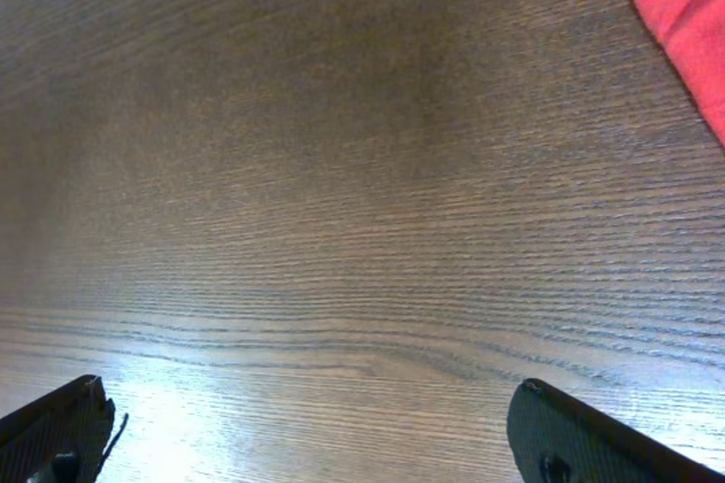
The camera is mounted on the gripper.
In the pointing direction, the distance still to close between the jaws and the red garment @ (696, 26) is 8 centimetres.
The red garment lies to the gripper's right.
